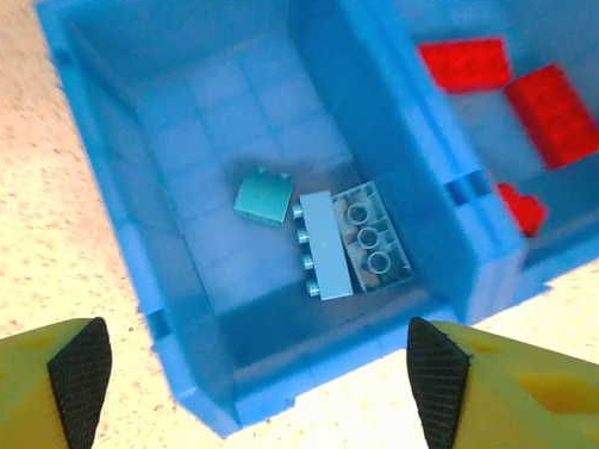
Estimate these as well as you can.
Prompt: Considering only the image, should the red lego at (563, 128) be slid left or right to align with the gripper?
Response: Left.

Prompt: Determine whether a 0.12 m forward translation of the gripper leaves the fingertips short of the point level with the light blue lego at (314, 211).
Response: Yes.

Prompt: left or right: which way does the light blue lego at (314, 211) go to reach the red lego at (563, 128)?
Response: Right.

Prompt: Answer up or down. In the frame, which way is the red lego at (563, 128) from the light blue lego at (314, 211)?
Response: Up.

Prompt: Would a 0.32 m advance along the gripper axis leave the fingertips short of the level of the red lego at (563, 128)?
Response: No.

